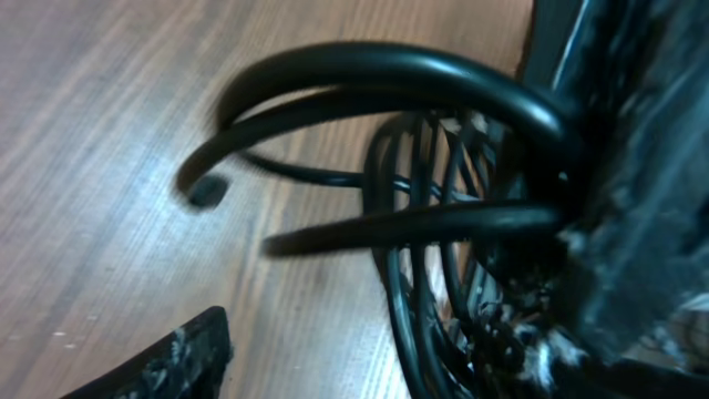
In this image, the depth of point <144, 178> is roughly 0.27m.
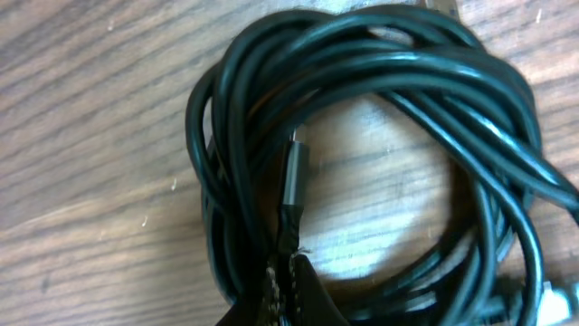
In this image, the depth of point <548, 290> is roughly 0.11m.
